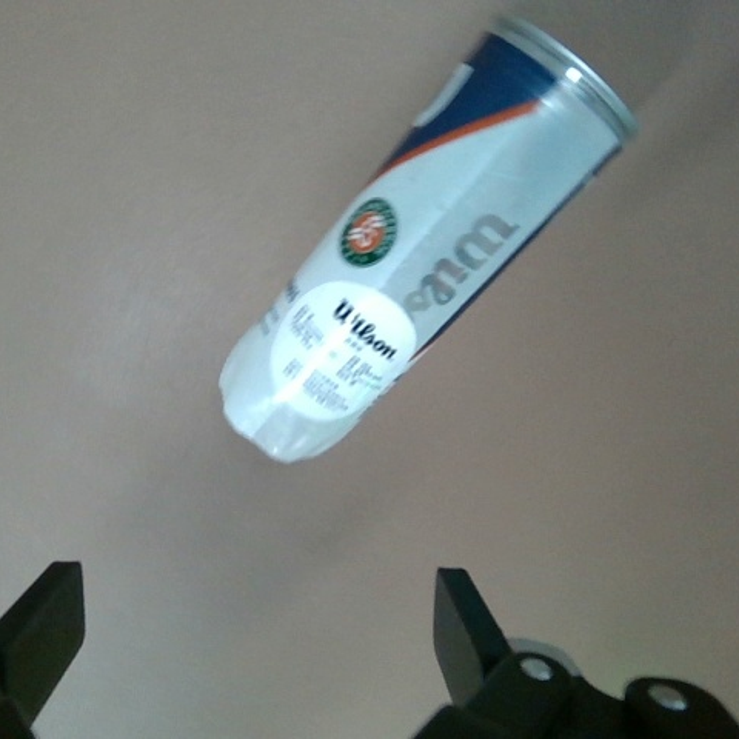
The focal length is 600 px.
Going by the picture from the wrist, should the gripper shift up or shift down to point at the can at column 524, row 123?
Answer:
up
I'm aiming for the can at column 524, row 123: left or right from here?
Answer:
right
Determine if the end effector, advanced 12 centimetres along its pointing direction, would still be short of the can at column 524, row 123. Return a boolean.
Answer:
false
